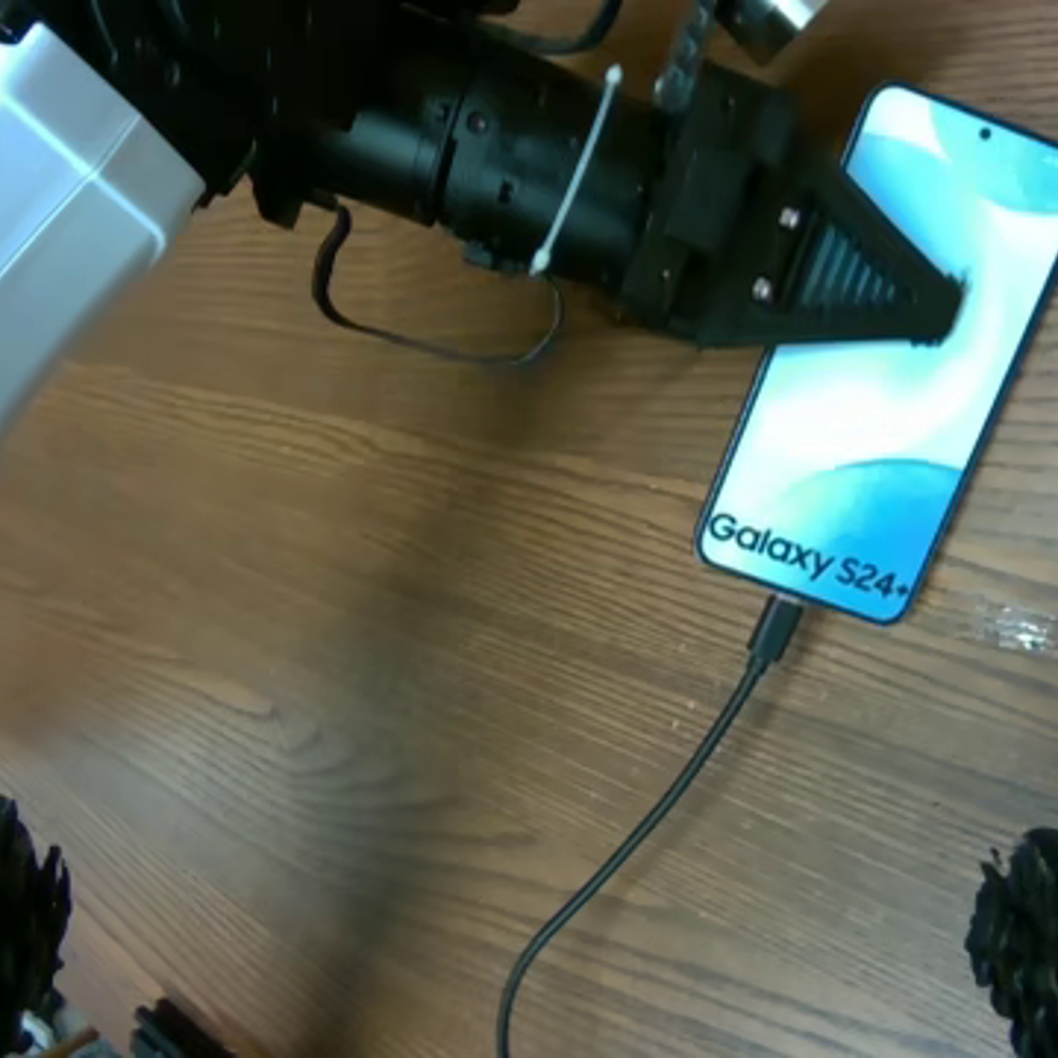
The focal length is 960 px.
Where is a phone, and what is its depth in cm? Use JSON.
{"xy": [868, 412], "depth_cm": 32.6}
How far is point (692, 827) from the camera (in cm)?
37.2
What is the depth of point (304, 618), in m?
0.511
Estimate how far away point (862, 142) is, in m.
0.315
